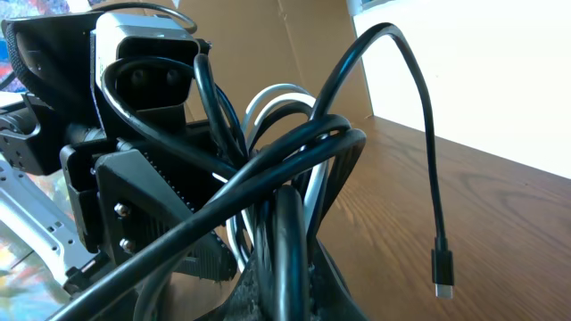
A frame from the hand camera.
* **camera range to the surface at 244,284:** 6.8 centimeters
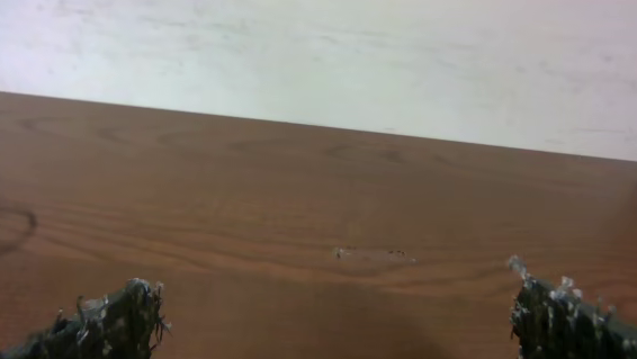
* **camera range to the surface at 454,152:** 58.6 centimeters
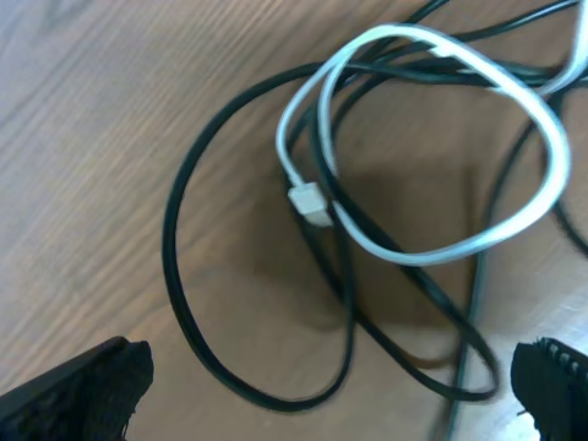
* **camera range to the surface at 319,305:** 20.5 centimeters
